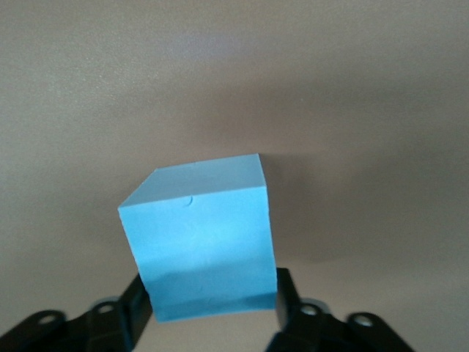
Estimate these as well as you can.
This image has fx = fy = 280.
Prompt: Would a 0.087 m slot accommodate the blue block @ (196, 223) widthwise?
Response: yes

